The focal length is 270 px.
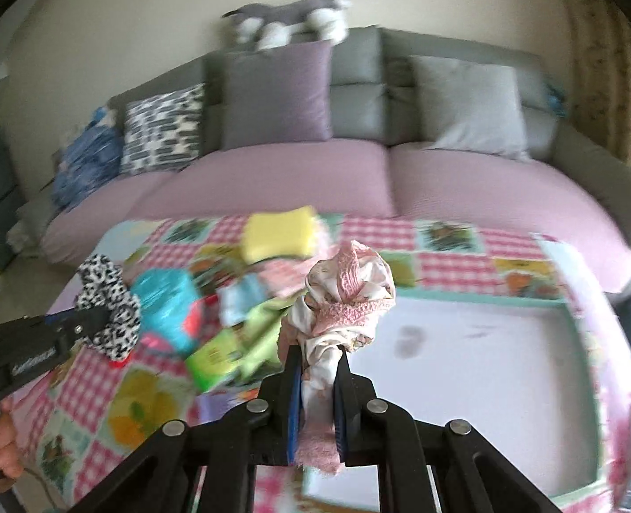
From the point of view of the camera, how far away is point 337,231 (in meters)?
0.448

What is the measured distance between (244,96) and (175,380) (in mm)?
909

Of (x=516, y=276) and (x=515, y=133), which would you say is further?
(x=515, y=133)

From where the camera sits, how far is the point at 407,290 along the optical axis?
0.300m

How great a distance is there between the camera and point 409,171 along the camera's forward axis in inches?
26.82

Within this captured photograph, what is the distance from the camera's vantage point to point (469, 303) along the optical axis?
11.21 inches

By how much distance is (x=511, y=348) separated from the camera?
0.236 metres

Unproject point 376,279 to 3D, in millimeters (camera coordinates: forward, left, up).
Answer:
(119, -27, -10)

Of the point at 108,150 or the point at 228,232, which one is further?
the point at 108,150

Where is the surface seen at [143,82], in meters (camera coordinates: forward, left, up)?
(1.117, 0.985, 1.051)

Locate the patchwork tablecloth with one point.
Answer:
(85, 381)

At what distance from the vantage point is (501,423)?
179mm

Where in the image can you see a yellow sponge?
[279, 232]

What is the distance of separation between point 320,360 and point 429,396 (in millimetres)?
184

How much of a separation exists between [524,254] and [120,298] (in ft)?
1.725

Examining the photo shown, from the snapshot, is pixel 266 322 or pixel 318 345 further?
pixel 266 322

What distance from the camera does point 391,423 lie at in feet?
0.208

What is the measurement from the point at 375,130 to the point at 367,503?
104.6 centimetres

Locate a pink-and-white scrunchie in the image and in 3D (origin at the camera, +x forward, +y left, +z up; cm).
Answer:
(347, 301), at (11.6, -1.4, -2.0)

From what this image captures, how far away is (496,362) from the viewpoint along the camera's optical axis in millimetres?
229

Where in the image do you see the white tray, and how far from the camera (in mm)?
[485,359], 236 mm
